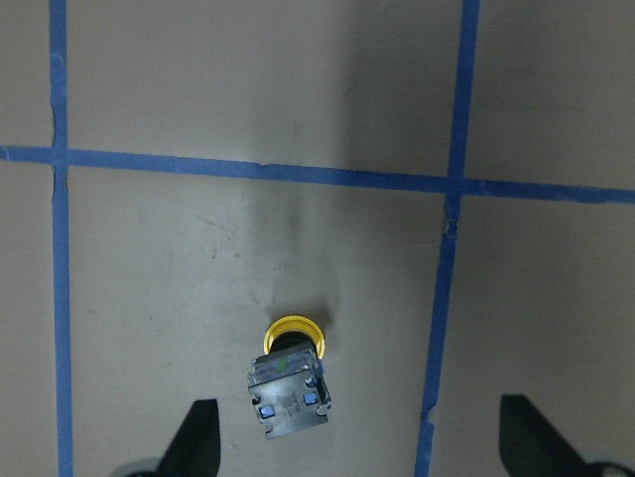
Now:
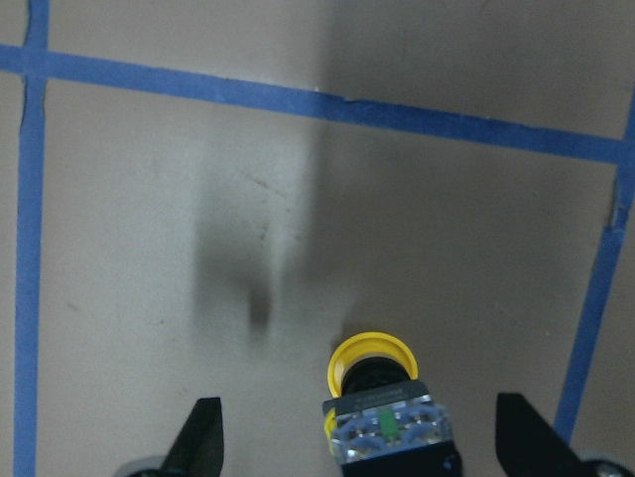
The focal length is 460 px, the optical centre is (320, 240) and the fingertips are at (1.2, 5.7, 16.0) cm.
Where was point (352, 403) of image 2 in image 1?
[266, 357]
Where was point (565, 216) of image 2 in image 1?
[414, 229]
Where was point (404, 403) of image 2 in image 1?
[294, 354]
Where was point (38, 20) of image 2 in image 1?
[60, 130]
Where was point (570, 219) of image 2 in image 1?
[417, 231]
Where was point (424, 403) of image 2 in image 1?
[305, 353]
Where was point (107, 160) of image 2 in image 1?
[109, 215]
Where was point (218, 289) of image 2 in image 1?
[187, 294]
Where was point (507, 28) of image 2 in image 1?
[360, 111]
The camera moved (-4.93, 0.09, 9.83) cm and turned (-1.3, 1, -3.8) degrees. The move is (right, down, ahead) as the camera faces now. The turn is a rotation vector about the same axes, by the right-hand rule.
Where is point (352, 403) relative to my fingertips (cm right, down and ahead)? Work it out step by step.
In image 1: (266, 357)
Lens distortion: small
Corrected for the turn = (266, 357) rotated by (1.3, -1, 3.8) degrees = (251, 342)
Parallax in x = 251 − 352 = -101 px
Pixels from centre = 251 − 320 = -69 px
Depth = (focal length × move right − pixels from centre × move ahead) / parallax = (460 × (-4.93) − (-69) × 9.83) / (-101) = (-2267.8 − (-678.27)) / (-101) = -1589.53 / (-101) = 15.7 cm
Right of the camera = (x − centre x) × depth / focal length = (352 − 320) × 15.7 / 460 = 1.1 cm
Down from the camera = (y − centre y) × depth / focal length = (403 − 240) × 15.7 / 460 = 5.6 cm
Offset = (right, down, depth) − fingertips = (1.1, 5.6, 15.7) − (1.2, 5.7, 16.0) = (-0.1, -0.1, -0.3) cm
Between the fingers? yes
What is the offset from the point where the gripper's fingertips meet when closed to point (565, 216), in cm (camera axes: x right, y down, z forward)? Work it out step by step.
In image 1: (414, 229)
Lens distortion: small
Corrected for the turn = (414, 229) rotated by (1.3, -1, 3.8) degrees = (407, 225)
Parallax in x = 407 − 565 = -158 px
Pixels from centre = 407 − 320 = 87 px
Depth = (focal length × move right − pixels from centre × move ahead) / parallax = (460 × (-4.93) − 87 × 9.83) / (-158) = (-2267.8 − 855.21) / (-158) = -3123.01 / (-158) = 19.8 cm
Right of the camera = (x − centre x) × depth / focal length = (565 − 320) × 19.8 / 460 = 10.5 cm
Down from the camera = (y − centre y) × depth / focal length = (216 − 240) × 19.8 / 460 = -1.0 cm
Offset = (right, down, depth) − fingertips = (10.5, -1.0, 19.8) − (1.2, 5.7, 16.0) = (9.3, -6.7, 3.8) cm
Between the fingers? no
